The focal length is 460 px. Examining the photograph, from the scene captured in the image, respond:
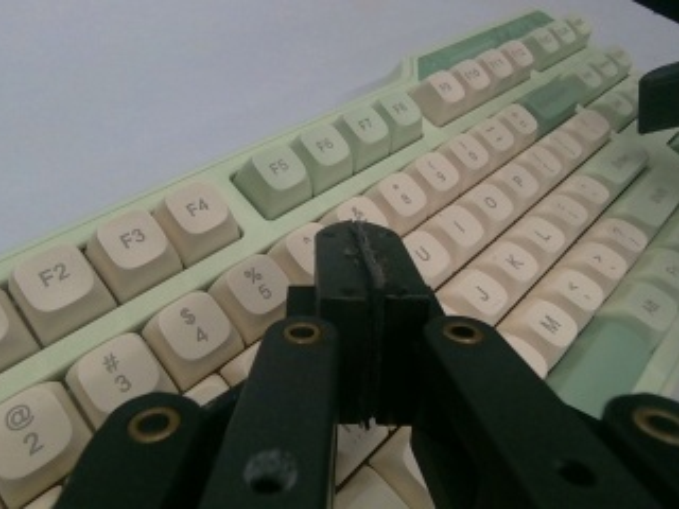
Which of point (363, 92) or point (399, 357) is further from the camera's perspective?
point (363, 92)

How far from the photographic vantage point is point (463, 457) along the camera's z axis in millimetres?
65

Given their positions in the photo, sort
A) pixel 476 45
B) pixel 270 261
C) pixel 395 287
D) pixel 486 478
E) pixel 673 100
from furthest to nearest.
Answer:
pixel 476 45 → pixel 673 100 → pixel 270 261 → pixel 395 287 → pixel 486 478

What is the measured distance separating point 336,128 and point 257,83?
0.288ft

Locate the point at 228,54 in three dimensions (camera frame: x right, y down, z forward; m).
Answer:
(-0.057, -0.101, 0.229)

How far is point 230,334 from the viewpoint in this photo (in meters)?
0.105

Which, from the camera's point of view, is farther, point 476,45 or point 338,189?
point 476,45

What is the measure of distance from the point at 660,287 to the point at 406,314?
0.123m

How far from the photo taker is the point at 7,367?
0.303 ft

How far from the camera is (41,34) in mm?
205

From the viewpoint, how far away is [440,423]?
0.070 m

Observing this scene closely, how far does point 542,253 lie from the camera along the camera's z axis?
15.1cm

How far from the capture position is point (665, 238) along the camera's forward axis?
0.176 meters

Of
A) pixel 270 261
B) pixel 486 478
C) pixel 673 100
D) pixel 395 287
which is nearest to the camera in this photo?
pixel 486 478

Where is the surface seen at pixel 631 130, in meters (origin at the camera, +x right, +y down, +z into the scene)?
(0.132, -0.057, 0.218)

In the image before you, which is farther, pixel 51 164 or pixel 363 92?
pixel 363 92

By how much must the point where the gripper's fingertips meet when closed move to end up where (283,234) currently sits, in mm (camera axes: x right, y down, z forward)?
(-18, -8, 20)

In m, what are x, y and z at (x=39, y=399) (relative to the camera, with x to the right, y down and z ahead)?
(-0.058, 0.028, 0.085)

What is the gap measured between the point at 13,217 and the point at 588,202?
0.661 feet

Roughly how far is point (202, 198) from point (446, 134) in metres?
0.101

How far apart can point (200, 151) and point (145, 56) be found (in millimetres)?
69

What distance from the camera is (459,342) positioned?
7.0 cm

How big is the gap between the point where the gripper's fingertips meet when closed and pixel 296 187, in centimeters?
3.5

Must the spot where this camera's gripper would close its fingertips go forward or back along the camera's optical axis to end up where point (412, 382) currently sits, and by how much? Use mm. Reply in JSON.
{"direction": "back", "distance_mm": 33}

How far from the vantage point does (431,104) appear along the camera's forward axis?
180 millimetres

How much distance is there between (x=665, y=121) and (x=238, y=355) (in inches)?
7.39

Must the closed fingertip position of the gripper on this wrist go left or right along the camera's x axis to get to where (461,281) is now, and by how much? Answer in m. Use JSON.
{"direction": "right", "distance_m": 0.034}
